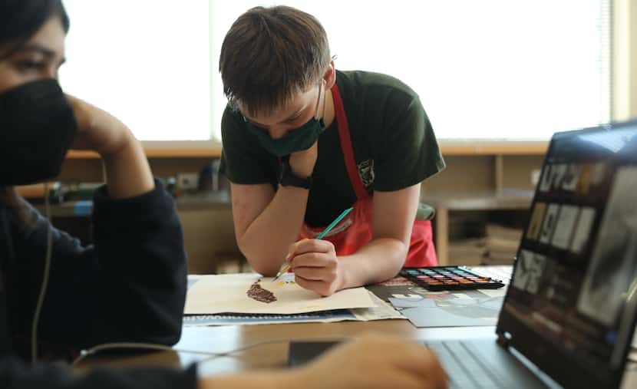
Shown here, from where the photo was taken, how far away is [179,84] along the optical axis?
2.92 m

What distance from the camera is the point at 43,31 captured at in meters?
0.55

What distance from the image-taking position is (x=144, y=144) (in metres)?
2.87

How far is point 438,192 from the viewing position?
3094mm

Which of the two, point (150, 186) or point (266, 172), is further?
point (266, 172)

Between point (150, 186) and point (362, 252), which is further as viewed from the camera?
point (362, 252)

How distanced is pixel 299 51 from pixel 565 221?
0.59m

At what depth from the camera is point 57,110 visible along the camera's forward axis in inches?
22.5

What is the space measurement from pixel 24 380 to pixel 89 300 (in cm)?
33

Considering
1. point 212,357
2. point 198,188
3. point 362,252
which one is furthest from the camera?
point 198,188

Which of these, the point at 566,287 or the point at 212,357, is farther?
the point at 212,357

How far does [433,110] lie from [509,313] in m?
2.64

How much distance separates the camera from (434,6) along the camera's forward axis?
3.05 m

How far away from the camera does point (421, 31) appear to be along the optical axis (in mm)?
3055

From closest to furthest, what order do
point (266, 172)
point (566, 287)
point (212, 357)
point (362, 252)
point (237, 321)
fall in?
point (566, 287) → point (212, 357) → point (237, 321) → point (362, 252) → point (266, 172)

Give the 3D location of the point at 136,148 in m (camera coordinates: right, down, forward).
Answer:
(-0.25, -0.06, 0.70)

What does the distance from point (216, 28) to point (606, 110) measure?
2.56 metres

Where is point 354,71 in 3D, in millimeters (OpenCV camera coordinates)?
(93, -313, 1267)

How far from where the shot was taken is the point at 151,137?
9.61 ft

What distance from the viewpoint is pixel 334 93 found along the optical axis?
118 cm

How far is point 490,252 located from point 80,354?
222 centimetres

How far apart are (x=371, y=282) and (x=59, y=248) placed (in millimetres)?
569

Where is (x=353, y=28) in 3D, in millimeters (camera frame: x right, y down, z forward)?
(212, -1009, 3014)
